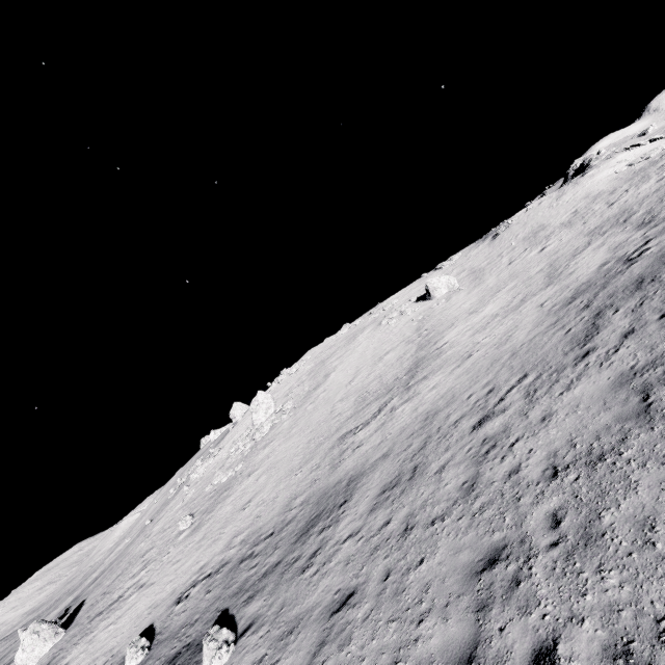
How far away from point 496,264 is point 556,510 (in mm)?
31180

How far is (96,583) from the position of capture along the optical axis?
117 feet

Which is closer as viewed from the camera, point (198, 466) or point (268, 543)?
point (268, 543)

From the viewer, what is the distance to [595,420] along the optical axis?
7.72 metres

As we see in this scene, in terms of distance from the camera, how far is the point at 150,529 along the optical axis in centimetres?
3603

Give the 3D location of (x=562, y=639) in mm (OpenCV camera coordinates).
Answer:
(3126, 4170, 4516)

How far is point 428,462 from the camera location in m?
11.4

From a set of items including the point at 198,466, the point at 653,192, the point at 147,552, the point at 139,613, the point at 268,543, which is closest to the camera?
the point at 268,543

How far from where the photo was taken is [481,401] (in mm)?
12703

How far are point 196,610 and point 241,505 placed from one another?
838 cm

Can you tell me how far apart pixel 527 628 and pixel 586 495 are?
2.61m

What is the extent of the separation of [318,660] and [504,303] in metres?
21.0

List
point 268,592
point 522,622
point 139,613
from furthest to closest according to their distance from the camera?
point 139,613, point 268,592, point 522,622

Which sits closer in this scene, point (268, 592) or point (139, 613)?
point (268, 592)

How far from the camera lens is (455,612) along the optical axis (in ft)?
19.5

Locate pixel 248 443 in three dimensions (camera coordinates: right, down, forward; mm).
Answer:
(-8490, 11232, 33750)

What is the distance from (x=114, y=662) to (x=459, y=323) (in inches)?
1044

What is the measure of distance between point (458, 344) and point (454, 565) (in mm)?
15875

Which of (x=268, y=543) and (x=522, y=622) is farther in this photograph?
(x=268, y=543)

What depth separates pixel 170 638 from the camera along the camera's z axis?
13.2 m

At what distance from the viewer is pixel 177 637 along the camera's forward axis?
1290 cm

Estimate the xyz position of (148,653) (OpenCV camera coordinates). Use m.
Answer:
(-7.43, 12.91, 13.39)

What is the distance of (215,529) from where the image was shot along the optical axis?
21609mm
